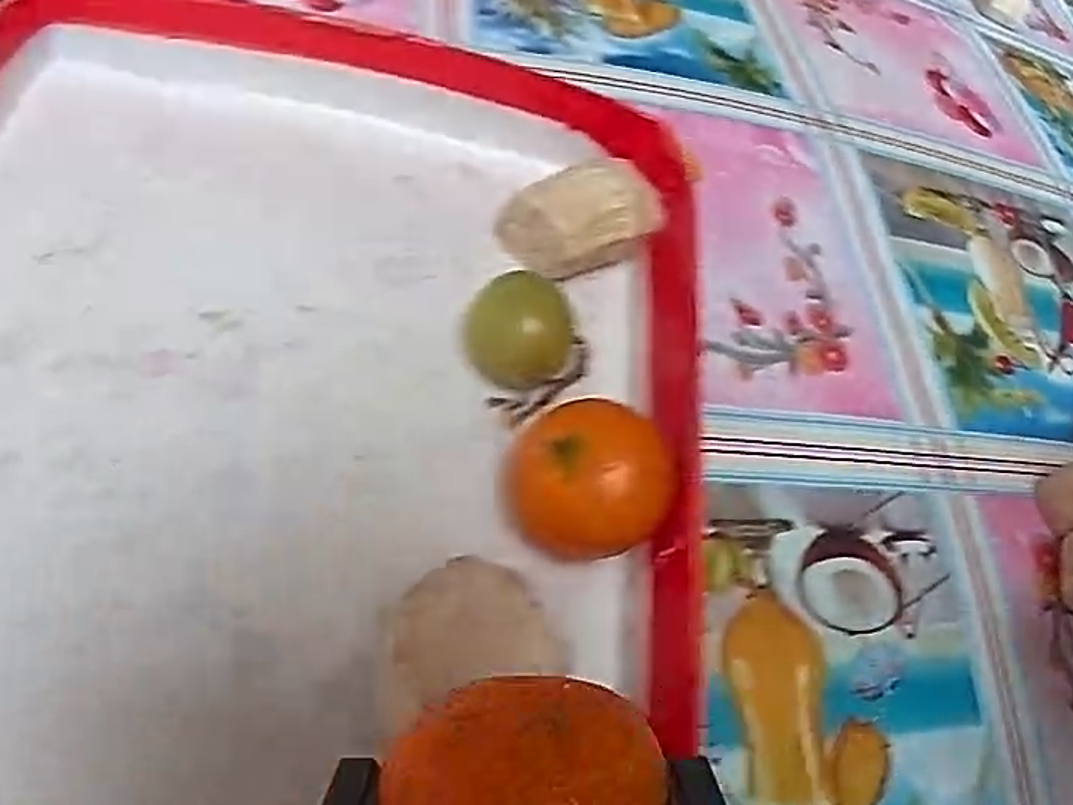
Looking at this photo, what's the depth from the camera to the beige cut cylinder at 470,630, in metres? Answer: ~0.170 m
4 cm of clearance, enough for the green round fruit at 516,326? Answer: Yes
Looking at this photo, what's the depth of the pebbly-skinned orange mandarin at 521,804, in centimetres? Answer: ~10.0 cm
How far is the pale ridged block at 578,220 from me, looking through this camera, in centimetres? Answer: ~23.0 cm
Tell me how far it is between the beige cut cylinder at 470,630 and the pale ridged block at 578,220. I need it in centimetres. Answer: ~11.9 cm
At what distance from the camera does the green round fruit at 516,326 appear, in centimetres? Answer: ~21.3 cm
